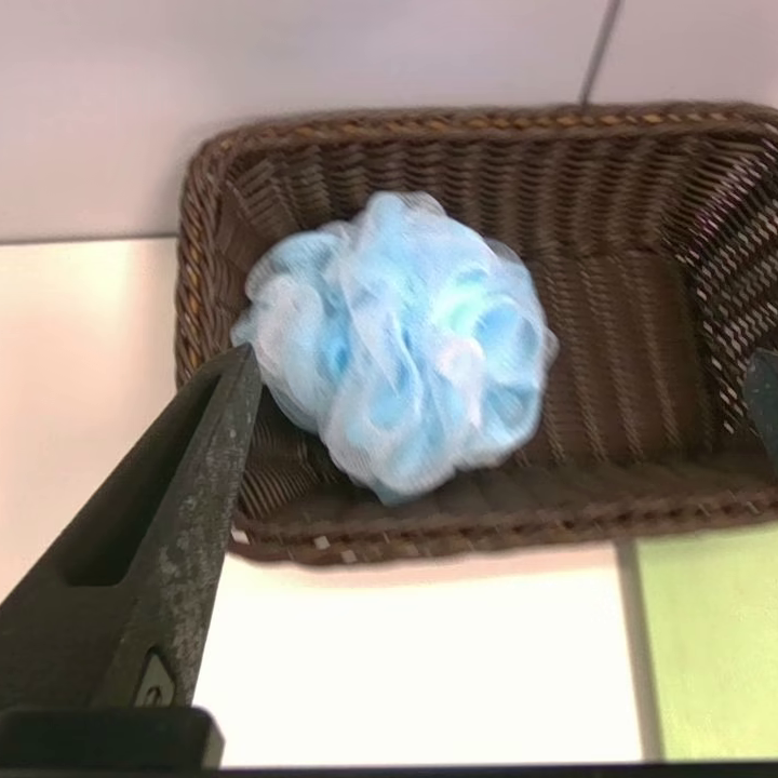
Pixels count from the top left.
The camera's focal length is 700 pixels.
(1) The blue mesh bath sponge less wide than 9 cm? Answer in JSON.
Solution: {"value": false}
